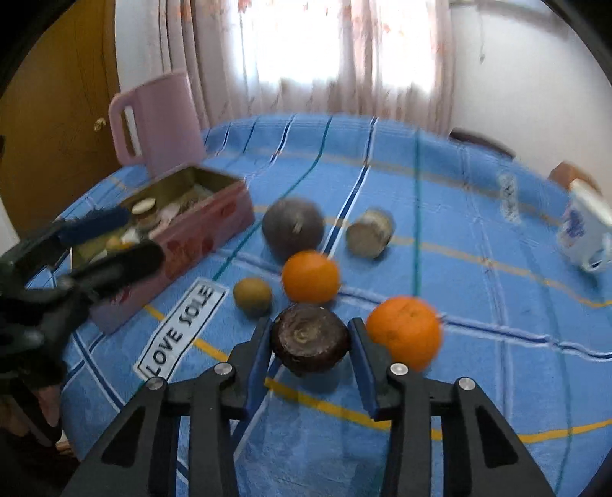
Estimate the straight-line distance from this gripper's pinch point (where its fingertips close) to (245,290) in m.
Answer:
0.05

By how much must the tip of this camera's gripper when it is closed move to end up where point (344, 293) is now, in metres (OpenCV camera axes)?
(0.025, -0.015, 0.038)

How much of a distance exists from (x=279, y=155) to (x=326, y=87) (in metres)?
1.07

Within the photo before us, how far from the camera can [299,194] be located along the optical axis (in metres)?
0.28

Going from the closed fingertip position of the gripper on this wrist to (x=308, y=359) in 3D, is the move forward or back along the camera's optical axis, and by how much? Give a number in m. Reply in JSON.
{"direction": "back", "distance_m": 0.031}

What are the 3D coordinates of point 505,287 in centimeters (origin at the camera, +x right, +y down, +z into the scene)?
(17.6, 2.2, 15.4)

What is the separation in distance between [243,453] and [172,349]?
8.5cm

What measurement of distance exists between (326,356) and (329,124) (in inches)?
15.14

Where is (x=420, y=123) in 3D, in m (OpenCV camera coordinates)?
(0.952, -1.189, 1.572)

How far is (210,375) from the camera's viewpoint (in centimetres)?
6.9

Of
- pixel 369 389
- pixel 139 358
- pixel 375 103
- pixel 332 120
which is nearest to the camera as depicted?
pixel 369 389

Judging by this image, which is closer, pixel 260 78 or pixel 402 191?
pixel 402 191

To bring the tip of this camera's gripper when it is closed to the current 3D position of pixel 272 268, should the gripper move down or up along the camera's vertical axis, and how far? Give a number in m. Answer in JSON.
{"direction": "up", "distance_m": 0.032}

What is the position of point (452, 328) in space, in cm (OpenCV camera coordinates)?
(10.1, 4.5, 13.7)

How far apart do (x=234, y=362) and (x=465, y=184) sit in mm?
356

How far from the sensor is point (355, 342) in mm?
96

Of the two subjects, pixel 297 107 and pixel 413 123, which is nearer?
pixel 297 107

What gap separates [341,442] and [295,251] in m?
0.14

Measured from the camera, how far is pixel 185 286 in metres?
0.18

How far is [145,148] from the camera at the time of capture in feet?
1.13

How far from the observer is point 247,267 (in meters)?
0.19

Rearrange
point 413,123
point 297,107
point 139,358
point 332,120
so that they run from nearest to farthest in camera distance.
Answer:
point 139,358, point 332,120, point 297,107, point 413,123

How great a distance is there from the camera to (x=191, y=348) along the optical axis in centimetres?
13.7

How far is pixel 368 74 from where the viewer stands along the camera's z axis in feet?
3.53

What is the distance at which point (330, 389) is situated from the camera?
118 millimetres

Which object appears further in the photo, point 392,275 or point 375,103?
point 375,103

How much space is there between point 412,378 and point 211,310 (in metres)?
0.14
